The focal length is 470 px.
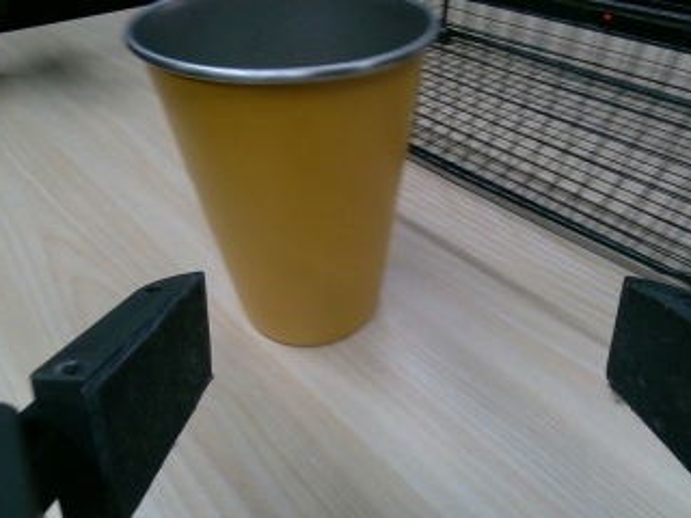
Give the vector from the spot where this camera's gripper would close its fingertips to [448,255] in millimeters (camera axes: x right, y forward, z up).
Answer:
(37, 114, 8)

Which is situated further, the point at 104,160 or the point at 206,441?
the point at 104,160

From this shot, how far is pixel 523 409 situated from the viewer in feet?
0.55

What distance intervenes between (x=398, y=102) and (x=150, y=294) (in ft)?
0.26

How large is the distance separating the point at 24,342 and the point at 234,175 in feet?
0.43

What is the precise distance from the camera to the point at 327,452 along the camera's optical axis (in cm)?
15.5

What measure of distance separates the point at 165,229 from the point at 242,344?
0.09 metres

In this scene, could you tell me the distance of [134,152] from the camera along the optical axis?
0.30 meters

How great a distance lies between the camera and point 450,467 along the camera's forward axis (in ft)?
0.50

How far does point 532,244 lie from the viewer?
231 mm

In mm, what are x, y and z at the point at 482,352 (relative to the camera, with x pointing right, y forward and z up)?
(54, 184, -37)

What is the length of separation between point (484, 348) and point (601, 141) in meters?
0.20

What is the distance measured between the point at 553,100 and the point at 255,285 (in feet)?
0.96

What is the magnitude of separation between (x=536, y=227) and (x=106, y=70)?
14.53 inches

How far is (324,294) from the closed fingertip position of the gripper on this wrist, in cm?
5.7

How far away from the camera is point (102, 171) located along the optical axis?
28.4 centimetres

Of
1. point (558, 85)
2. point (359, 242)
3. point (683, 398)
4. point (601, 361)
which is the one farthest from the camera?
point (558, 85)

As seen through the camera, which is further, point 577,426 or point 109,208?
point 109,208

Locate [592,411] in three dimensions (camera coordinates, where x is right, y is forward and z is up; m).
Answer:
(0.089, 0.165, -0.055)

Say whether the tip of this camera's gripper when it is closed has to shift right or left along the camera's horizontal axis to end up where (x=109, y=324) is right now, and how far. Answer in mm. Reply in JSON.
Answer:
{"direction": "left", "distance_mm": 48}

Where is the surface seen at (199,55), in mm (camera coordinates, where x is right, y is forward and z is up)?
(-47, 154, 66)

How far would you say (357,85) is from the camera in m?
0.11

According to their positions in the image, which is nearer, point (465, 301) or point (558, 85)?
point (465, 301)

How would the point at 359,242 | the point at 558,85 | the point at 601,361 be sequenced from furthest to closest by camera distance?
1. the point at 558,85
2. the point at 601,361
3. the point at 359,242

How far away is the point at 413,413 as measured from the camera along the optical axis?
0.17 meters

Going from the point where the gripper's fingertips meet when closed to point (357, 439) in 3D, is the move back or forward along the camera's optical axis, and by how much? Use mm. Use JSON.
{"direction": "forward", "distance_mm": 47}

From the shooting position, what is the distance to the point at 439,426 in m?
0.16
